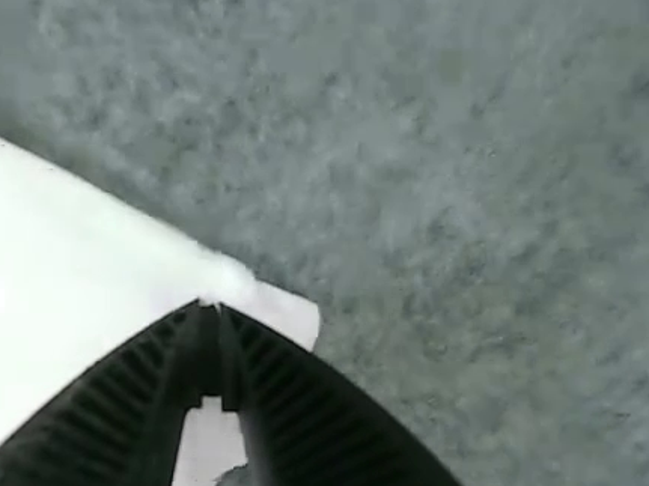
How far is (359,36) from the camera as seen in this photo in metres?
0.129

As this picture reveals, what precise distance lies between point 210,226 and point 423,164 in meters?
0.045

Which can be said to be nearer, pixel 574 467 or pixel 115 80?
pixel 115 80

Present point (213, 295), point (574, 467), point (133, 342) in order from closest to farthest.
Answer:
point (133, 342) < point (213, 295) < point (574, 467)

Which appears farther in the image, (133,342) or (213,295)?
(213,295)

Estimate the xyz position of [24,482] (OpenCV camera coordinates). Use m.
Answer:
(-0.037, 0.030, 0.083)

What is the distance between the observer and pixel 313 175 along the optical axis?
0.136 meters

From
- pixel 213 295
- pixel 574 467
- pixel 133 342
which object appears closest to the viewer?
pixel 133 342

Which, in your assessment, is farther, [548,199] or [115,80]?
[548,199]

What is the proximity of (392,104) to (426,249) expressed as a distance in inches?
1.25

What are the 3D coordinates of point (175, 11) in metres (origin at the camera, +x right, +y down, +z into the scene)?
(-0.027, -0.041, 0.120)

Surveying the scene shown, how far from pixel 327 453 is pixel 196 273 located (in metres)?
0.053

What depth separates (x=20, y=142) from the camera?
0.120 meters

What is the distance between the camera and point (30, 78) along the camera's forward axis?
4.62 inches

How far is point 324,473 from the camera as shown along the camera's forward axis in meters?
0.089

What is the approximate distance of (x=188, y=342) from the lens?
11.5 cm

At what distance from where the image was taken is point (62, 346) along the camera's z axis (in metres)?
0.133

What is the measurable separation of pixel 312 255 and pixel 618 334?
76 millimetres

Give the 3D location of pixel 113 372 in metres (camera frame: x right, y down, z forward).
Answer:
(-0.033, 0.020, 0.105)

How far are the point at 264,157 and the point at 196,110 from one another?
16 mm

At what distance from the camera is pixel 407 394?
157 millimetres

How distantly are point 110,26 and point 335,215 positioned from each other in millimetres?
56

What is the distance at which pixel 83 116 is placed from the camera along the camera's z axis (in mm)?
121
